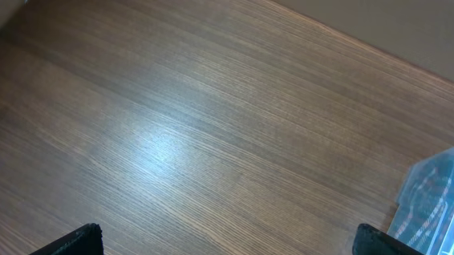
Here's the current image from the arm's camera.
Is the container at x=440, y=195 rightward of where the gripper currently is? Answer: Yes
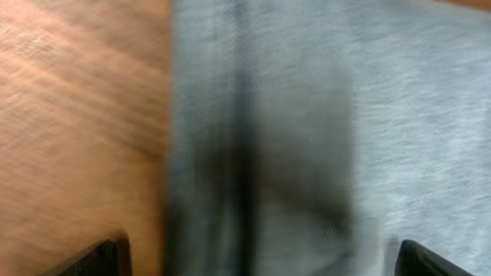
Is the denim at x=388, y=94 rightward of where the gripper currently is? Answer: Yes
